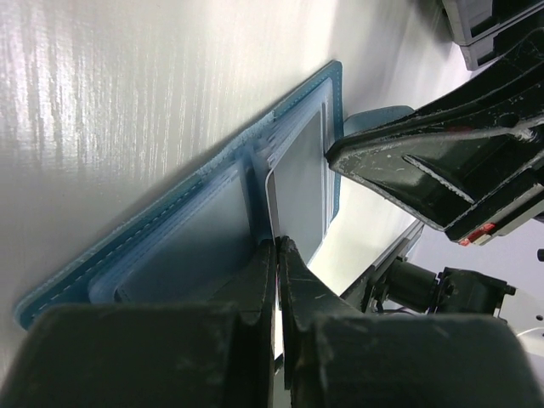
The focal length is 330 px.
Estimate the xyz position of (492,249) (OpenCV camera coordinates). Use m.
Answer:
(0.475, 0.099, 0.722)

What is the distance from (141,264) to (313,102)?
99 millimetres

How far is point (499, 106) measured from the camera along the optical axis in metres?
0.152

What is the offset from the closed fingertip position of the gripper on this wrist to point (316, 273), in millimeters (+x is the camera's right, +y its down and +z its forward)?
(29, 32, 96)

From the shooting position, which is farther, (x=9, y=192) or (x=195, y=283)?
(x=195, y=283)

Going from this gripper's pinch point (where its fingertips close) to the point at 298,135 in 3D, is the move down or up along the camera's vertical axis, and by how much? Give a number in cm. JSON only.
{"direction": "up", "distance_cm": 4.9}

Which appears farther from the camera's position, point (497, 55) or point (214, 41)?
point (497, 55)

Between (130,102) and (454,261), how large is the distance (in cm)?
83.0

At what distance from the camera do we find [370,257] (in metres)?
0.392

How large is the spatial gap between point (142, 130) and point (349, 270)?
0.278 metres

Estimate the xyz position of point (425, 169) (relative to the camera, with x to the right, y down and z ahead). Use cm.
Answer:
(7.5, -1.8, 16.7)

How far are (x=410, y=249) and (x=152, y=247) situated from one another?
63.4 cm

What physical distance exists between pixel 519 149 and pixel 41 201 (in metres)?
0.192

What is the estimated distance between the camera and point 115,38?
2.87 inches

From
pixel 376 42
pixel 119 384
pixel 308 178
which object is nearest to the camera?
pixel 119 384

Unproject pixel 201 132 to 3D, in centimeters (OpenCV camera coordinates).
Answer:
(-2.3, -2.3, 10.4)

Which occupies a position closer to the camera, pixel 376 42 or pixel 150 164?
pixel 150 164

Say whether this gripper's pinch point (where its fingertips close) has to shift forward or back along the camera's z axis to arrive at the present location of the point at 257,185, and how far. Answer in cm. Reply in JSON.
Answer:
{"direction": "back", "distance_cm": 2.2}

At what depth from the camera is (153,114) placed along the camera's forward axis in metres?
0.087

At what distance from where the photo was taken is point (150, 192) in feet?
0.312

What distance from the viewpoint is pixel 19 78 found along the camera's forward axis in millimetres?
61

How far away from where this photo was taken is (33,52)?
62 millimetres

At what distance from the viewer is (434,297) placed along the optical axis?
0.443m

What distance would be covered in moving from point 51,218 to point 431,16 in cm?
31.0

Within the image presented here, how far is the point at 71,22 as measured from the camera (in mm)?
65

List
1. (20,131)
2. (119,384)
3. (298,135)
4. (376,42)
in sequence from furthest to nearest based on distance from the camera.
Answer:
(376,42)
(298,135)
(20,131)
(119,384)

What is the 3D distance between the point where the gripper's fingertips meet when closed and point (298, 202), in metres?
0.026
